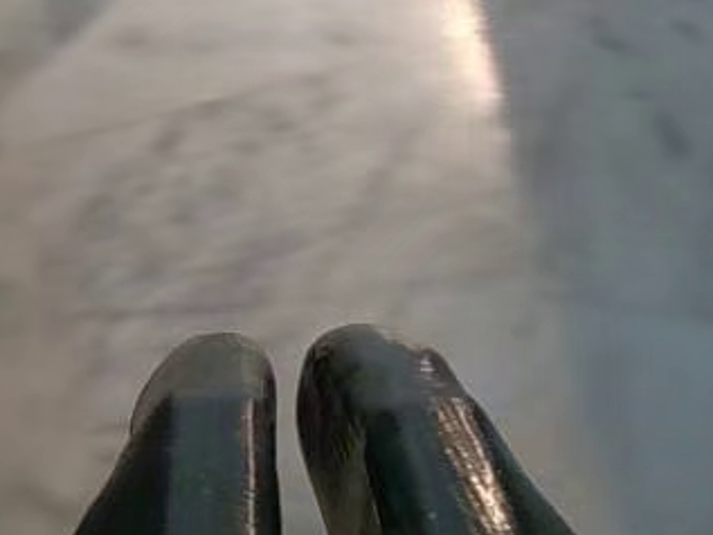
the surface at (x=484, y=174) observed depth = 812 mm.
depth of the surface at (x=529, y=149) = 826 mm.
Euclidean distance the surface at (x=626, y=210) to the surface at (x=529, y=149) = 97 mm.
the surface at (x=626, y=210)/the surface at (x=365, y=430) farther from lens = The surface at (x=626, y=210).
